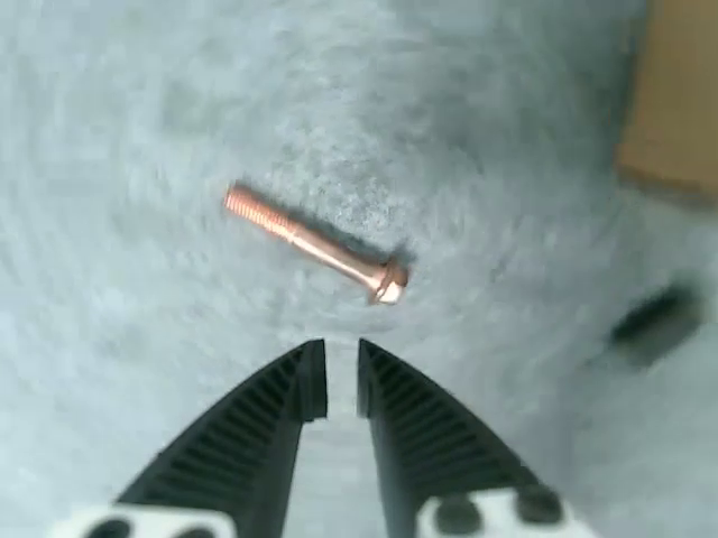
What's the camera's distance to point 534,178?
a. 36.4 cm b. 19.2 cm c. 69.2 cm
b
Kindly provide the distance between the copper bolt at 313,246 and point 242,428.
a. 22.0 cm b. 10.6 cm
b
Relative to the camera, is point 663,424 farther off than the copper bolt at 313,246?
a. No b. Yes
b
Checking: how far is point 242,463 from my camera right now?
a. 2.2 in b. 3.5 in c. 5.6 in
b
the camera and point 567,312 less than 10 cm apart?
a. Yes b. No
b
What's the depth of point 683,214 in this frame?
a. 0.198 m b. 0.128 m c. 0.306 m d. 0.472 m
a
